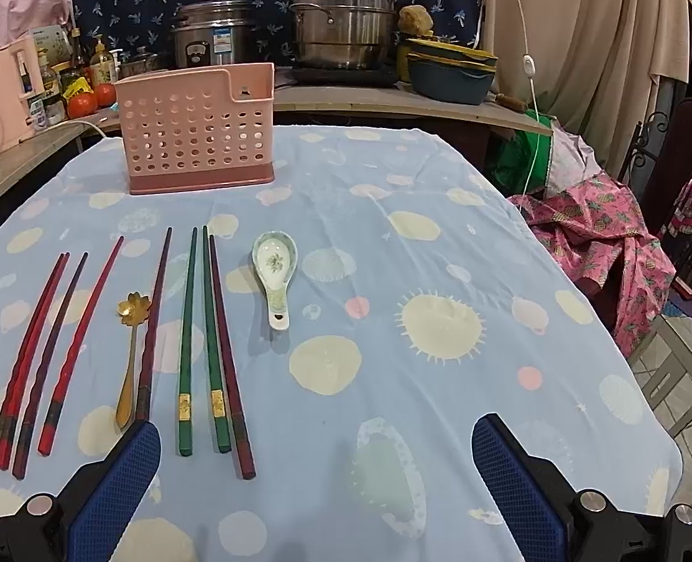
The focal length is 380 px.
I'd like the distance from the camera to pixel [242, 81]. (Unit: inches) 16.8 in
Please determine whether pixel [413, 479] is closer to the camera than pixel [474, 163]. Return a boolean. True
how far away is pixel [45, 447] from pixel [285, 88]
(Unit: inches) 36.2 in
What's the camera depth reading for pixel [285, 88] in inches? 34.4 in
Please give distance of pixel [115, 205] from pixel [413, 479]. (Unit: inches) 16.9 in
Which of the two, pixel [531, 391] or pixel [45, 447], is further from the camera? Pixel [531, 391]
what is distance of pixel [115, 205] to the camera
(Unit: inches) 15.7 in
